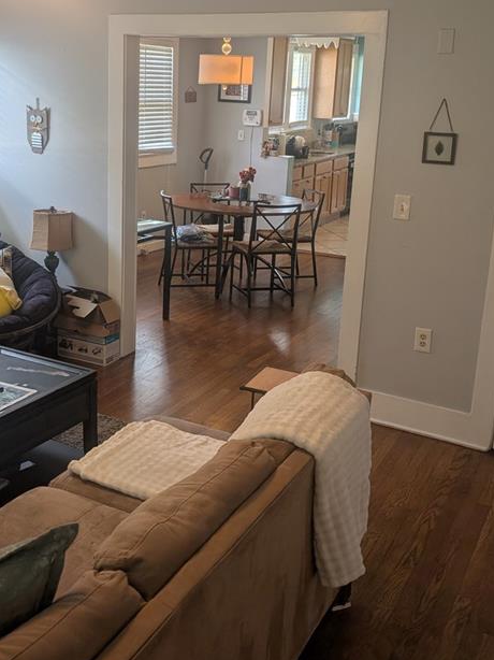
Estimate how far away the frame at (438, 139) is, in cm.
361.2
